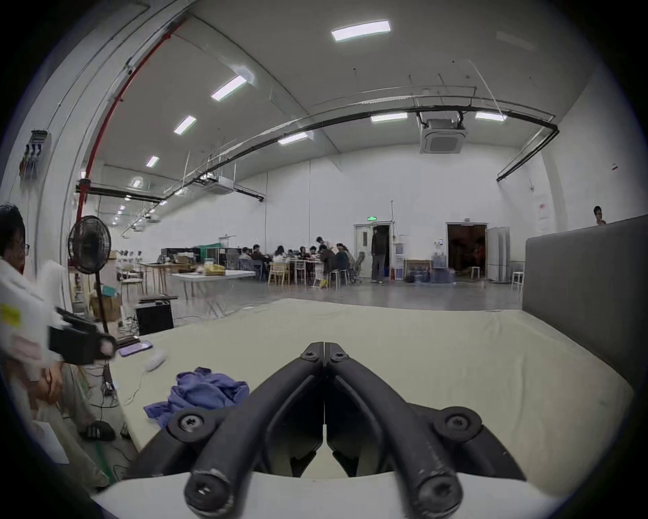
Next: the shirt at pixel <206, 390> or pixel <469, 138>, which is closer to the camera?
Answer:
The shirt at pixel <206, 390>.
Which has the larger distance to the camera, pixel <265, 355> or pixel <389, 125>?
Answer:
Pixel <389, 125>.
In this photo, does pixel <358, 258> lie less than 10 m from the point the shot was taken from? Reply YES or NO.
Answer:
YES.
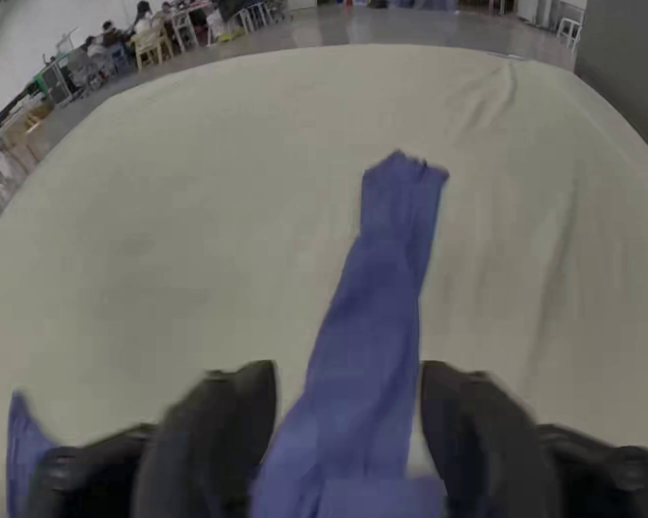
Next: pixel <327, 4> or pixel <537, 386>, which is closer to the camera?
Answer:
Pixel <537, 386>.
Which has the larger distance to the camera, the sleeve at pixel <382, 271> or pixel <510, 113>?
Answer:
Pixel <510, 113>.
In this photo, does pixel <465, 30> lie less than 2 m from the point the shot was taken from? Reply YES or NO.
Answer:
NO.
